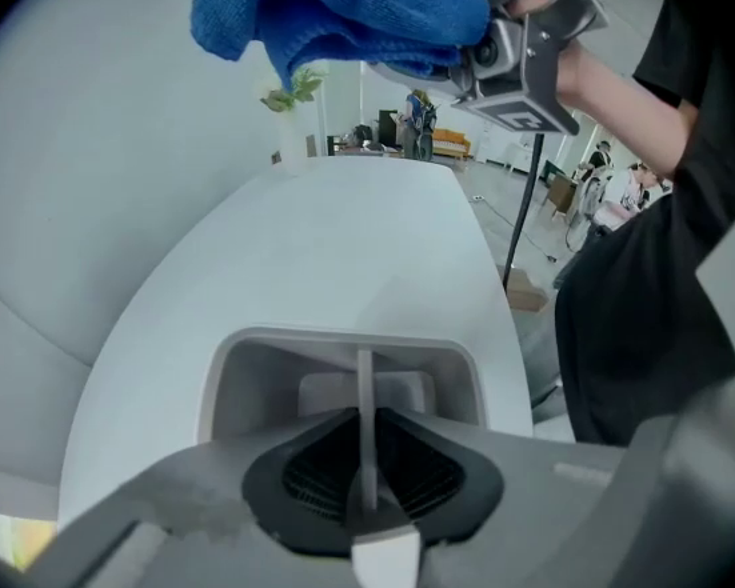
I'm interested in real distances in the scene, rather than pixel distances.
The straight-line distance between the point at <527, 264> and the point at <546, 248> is 57 cm.
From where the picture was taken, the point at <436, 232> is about 33 cm away.
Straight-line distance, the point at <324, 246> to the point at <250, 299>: 13 cm.
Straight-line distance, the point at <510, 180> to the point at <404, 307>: 457 cm.
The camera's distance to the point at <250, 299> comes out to 23 cm.
